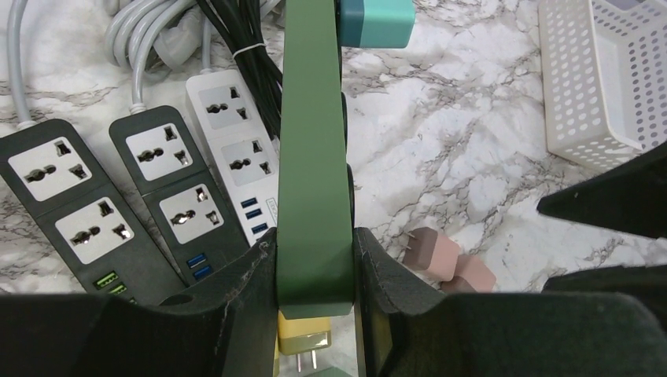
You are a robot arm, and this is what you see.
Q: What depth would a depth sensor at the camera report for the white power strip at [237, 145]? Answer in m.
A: Approximately 0.272 m
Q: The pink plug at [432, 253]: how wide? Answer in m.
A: Approximately 0.049 m
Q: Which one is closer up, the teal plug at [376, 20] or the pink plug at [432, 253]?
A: The teal plug
